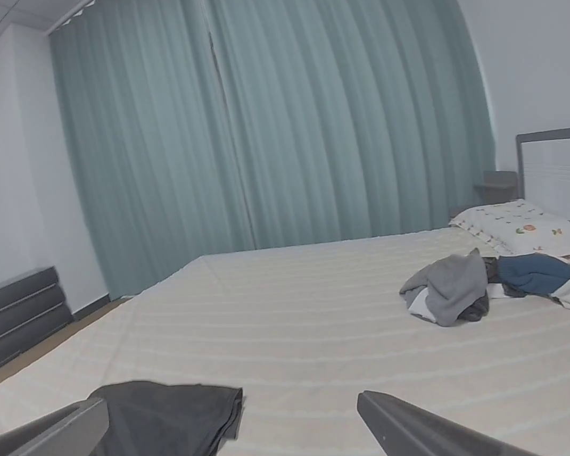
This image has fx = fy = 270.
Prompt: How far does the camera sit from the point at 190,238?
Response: around 2.02 meters

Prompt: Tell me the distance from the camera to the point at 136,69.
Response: around 1.83 meters

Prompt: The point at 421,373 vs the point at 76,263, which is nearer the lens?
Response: the point at 421,373

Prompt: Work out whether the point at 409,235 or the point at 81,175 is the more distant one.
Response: the point at 81,175

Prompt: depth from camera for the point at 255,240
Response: around 1.94 meters

